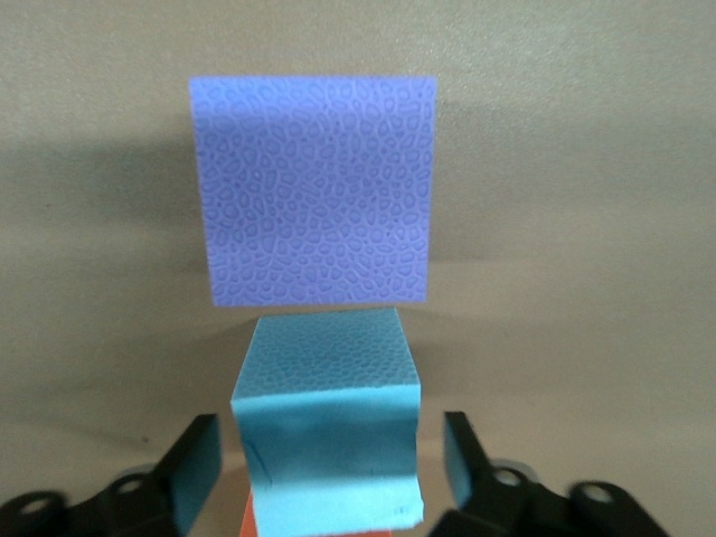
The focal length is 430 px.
The distance from the camera to pixel (110,307) is 18.0 cm.
Of pixel (319,215) and pixel (141,57), the one sitting further away is pixel (141,57).
As far as I can tell, pixel (371,36) is 15.2 cm from the camera.
The depth of pixel (686,345) exceeds that of pixel (181,156) by 3.9 cm.
Between pixel (648,66) and pixel (371,36), the distance is 10.4 cm.
